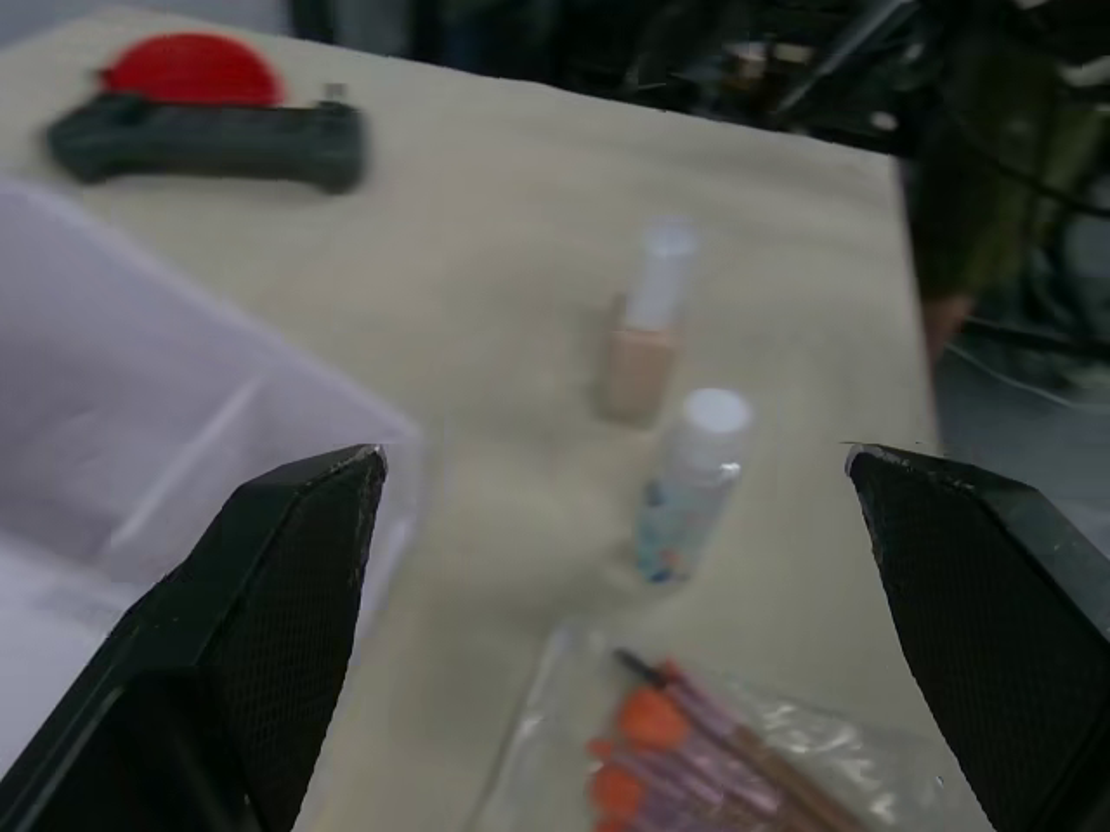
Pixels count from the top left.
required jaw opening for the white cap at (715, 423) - 0.023 m
